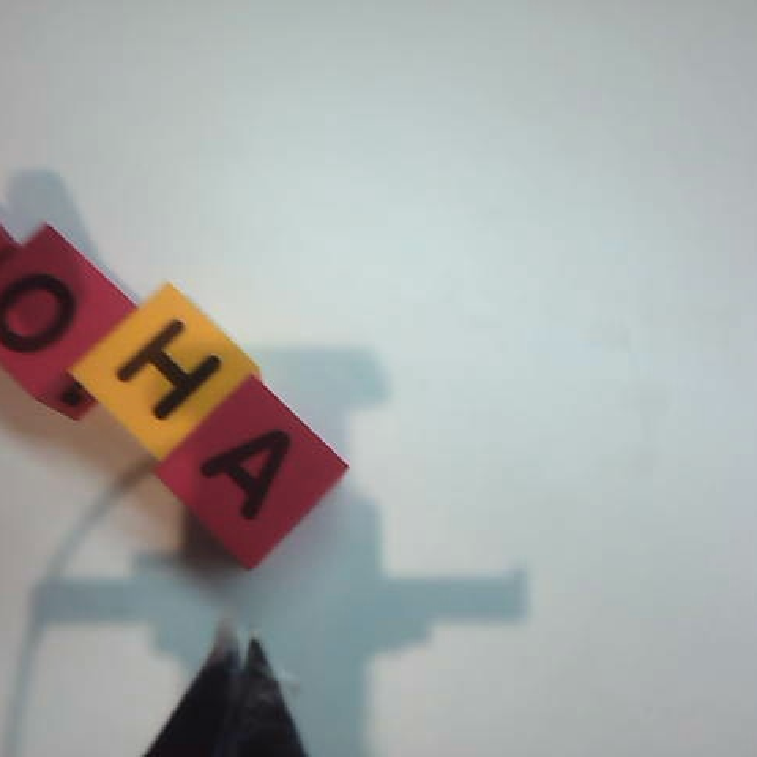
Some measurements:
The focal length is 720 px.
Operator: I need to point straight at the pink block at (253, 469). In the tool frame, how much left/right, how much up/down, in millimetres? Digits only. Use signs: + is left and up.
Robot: [14, -81]
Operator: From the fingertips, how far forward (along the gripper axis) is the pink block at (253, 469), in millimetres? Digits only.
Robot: 139
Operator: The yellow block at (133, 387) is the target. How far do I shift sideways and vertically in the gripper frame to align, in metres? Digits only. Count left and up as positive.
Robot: [0.059, -0.060]
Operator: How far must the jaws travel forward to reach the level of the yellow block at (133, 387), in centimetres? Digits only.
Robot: 16.0
